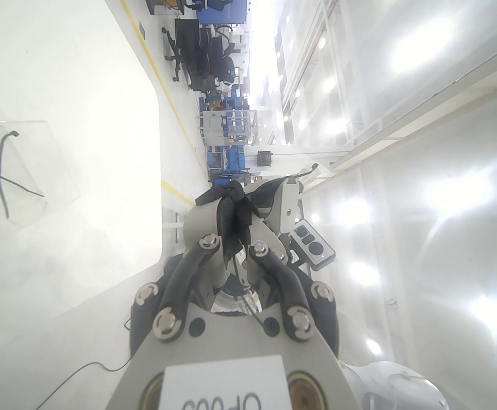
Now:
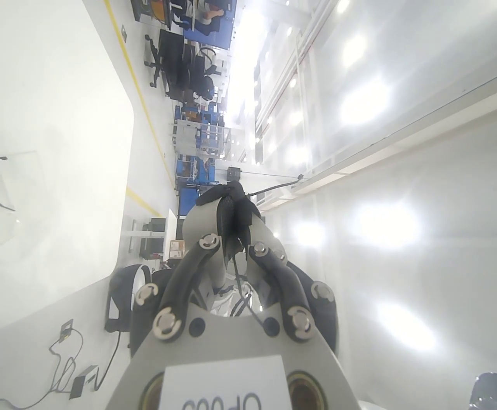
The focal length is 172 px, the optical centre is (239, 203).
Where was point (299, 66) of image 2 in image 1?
[328, 21]
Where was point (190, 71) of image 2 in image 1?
[209, 55]
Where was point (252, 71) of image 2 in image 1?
[273, 42]
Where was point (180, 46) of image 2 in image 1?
[196, 31]
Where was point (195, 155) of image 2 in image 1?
[224, 144]
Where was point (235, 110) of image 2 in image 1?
[259, 90]
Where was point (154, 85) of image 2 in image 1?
[177, 79]
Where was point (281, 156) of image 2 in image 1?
[314, 131]
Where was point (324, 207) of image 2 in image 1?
[371, 182]
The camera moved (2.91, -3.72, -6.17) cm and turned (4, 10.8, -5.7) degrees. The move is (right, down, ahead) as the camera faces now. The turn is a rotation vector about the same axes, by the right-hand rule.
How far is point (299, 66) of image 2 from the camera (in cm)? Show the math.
In image 1: (328, 21)
Lens distortion: small
Without the rotation = (328, 21) rotated by (-4, -10.8, 5.7) degrees = (300, 64)
Disparity in y = 64 − 66 = -2 px, too small to triangulate
Depth ≈ 557.3 cm
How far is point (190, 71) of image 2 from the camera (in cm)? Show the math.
In image 1: (209, 55)
Lens distortion: small
Without the rotation = (209, 55) rotated by (-4, -10.8, 5.7) degrees = (191, 65)
Disparity in y = 65 − 71 = -6 px, too small to triangulate
Depth ≈ 332.9 cm
